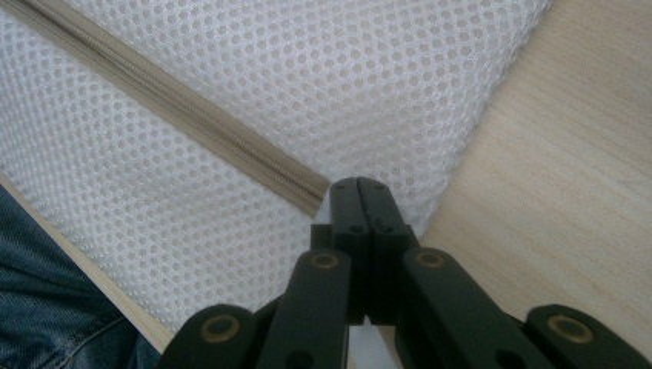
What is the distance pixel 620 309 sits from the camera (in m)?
0.098

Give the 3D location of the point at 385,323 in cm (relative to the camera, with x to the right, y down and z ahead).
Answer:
(1.3, 3.1, 7.3)

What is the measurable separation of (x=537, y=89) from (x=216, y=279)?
0.120 m

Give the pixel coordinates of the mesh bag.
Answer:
(346,69)

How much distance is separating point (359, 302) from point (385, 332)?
22mm

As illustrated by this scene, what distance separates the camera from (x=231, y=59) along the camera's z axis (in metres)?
0.120

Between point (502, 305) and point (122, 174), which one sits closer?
point (502, 305)

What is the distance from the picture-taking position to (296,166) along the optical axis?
10.1cm

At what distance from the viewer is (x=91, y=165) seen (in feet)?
0.423

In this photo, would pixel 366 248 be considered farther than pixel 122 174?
No

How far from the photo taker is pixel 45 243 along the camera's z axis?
22.6 centimetres

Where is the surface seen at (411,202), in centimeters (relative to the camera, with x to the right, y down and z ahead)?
(2.6, 0.6, 10.3)

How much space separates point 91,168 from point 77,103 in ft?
0.084

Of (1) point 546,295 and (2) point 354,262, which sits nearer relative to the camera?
(2) point 354,262

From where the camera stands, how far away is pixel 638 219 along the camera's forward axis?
0.097 metres

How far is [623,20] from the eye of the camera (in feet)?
0.330

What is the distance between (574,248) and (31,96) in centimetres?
20.6

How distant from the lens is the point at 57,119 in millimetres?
132
